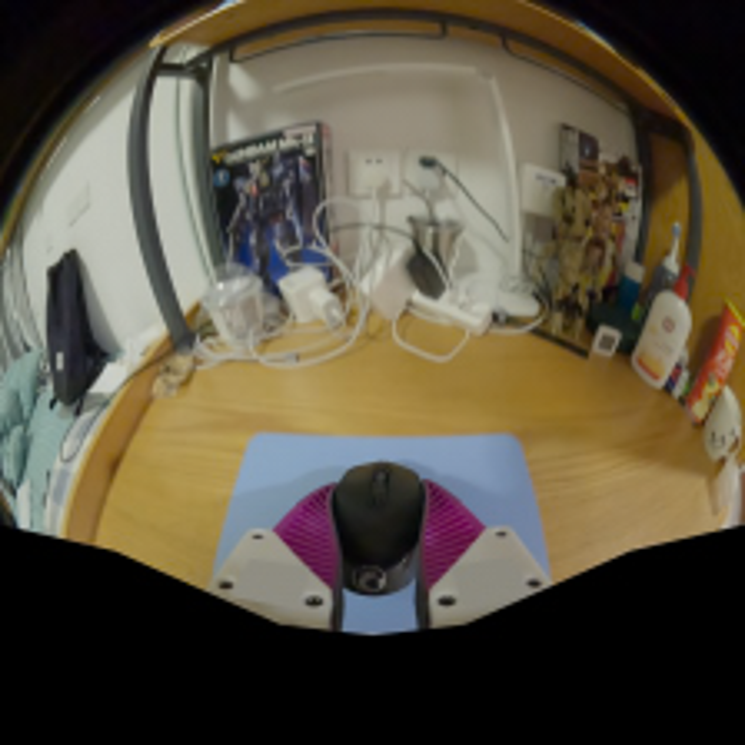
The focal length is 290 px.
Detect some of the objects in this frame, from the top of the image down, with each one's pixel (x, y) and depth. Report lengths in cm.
- white wall socket: [370, 171]; 39.7 cm
- white wall socket: [430, 181]; 39.7 cm
- Gundam model box: [267, 187]; 35.4 cm
- white cable: [364, 251]; 49.9 cm
- white charger adapter: [387, 284]; 37.7 cm
- white charger adapter: [304, 291]; 40.5 cm
- clear plastic cup: [234, 304]; 34.7 cm
- white power strip: [473, 317]; 36.5 cm
- white cable: [234, 354]; 37.4 cm
- blue mouse pad: [490, 477]; 22.8 cm

